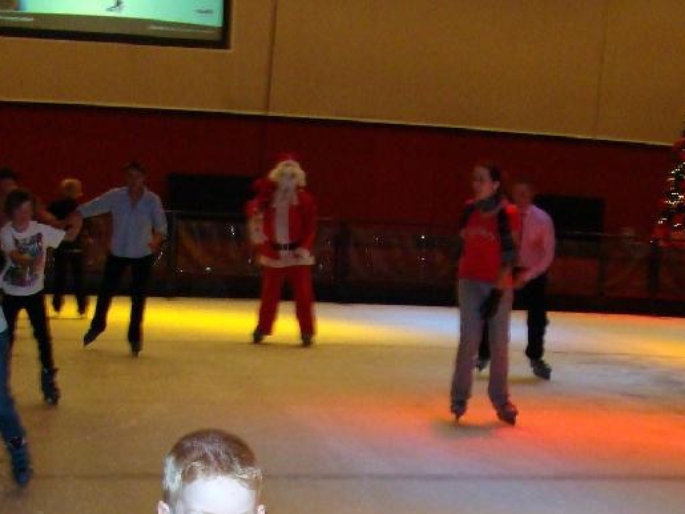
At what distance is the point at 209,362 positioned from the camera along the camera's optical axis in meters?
9.61

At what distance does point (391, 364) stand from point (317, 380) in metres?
1.33

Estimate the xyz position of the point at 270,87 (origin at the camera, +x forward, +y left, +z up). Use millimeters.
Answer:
(20182, 1274, 3008)

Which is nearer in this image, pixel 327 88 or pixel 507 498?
pixel 507 498

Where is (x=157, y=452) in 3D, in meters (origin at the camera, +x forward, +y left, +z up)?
(6.25, 1.02, -1.07)

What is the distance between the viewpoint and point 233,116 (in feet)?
66.4

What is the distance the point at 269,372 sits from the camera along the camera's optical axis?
366 inches

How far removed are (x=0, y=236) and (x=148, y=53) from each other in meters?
13.4

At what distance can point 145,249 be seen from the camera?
9579mm

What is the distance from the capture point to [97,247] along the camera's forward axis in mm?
15649

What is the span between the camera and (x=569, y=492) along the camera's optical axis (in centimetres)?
583

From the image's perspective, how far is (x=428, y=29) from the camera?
2071 centimetres

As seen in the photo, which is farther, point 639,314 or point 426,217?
point 426,217

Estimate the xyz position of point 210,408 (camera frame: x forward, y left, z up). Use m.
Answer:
(7.59, 0.88, -1.01)

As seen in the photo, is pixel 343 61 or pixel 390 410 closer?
pixel 390 410

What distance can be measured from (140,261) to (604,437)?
4.22 meters

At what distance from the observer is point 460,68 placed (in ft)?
68.7

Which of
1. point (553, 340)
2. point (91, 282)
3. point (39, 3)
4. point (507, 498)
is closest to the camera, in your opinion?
point (507, 498)

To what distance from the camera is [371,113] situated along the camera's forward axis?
68.3ft

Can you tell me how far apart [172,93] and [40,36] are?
94.7 inches

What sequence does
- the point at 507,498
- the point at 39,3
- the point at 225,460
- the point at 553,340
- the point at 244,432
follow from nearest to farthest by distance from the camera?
the point at 225,460 < the point at 507,498 < the point at 244,432 < the point at 553,340 < the point at 39,3

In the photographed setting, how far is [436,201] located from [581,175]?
290cm

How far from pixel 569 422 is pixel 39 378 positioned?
386cm
